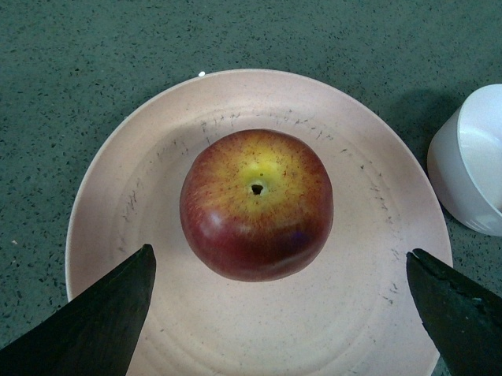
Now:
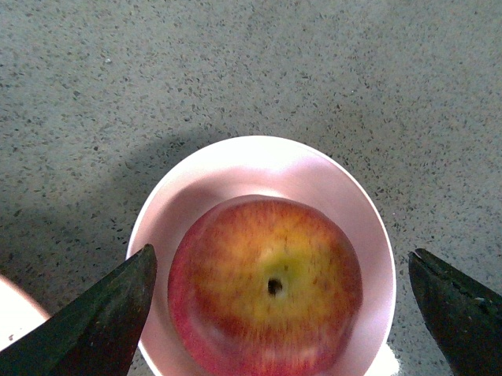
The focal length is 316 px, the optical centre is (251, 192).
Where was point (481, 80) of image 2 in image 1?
out of view
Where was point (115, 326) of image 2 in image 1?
on the gripper
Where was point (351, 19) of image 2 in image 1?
out of view
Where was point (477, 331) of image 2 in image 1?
on the gripper
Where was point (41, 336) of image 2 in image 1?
on the gripper
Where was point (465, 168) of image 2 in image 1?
out of view
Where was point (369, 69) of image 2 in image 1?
out of view
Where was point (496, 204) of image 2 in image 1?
out of view
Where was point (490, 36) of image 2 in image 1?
out of view
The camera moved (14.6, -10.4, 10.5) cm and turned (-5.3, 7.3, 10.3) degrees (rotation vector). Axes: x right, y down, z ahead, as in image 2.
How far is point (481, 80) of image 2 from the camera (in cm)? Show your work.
Match in image 1: out of view, so can't triangulate
Depth ~ 27.4 cm
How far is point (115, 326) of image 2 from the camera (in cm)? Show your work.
Match in image 1: it moves with the camera, so can't triangulate
Depth ~ 7.7 cm
